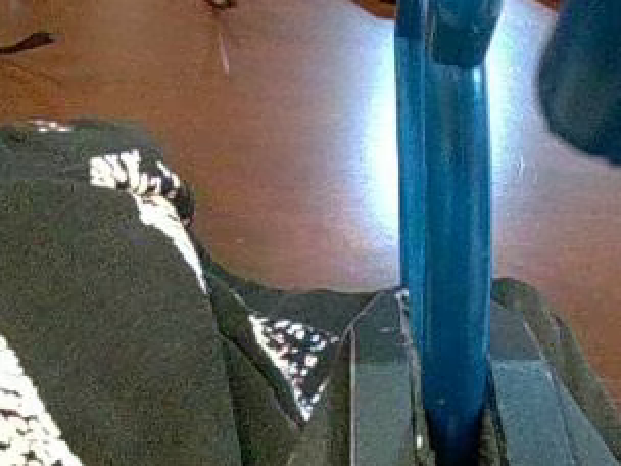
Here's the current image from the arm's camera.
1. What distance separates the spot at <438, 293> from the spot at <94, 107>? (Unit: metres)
approximately 0.319 metres
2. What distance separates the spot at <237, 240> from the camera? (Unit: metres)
approximately 0.313 metres
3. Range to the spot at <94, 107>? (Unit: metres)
approximately 0.370 metres
